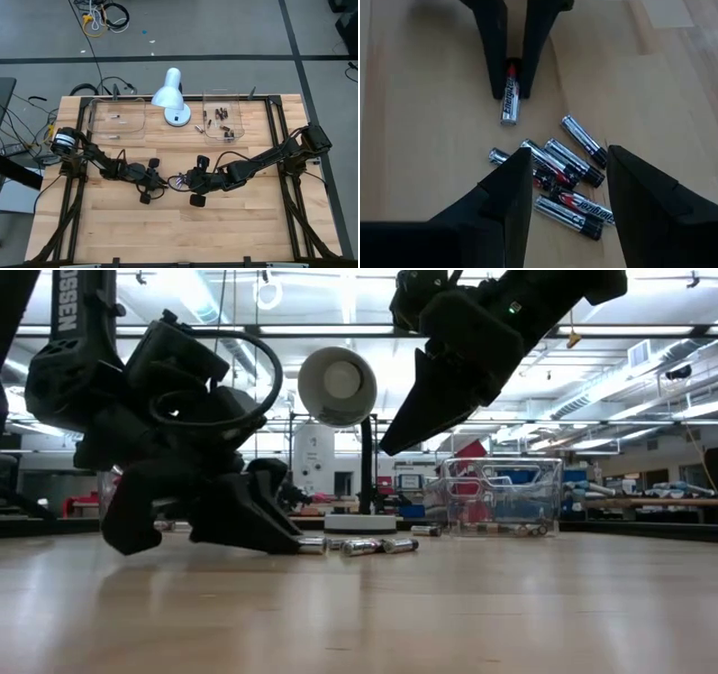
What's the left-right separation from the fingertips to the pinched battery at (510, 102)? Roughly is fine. Left by 0.03 metres
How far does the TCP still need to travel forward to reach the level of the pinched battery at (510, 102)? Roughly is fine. 0.10 metres
